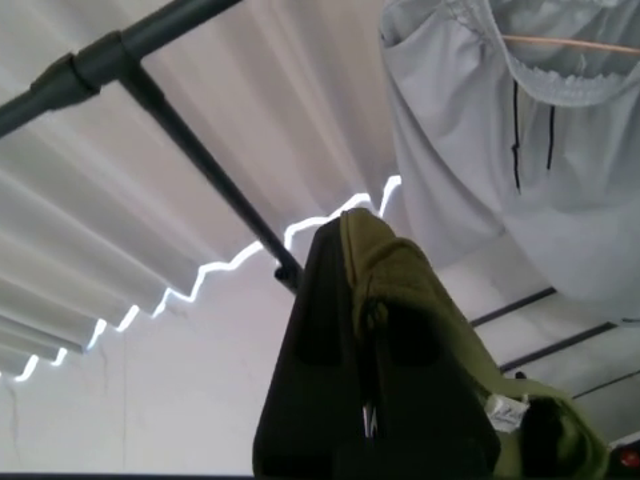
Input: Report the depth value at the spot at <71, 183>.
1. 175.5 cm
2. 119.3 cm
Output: 2. 119.3 cm
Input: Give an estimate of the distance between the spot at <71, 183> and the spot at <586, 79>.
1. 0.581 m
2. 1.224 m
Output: 2. 1.224 m
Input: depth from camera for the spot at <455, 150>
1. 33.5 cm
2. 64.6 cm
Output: 2. 64.6 cm
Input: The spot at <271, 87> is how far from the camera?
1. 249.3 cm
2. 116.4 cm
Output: 2. 116.4 cm
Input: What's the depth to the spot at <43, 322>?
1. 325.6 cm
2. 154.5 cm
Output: 2. 154.5 cm
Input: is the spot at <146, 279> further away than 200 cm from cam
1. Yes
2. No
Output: 2. No
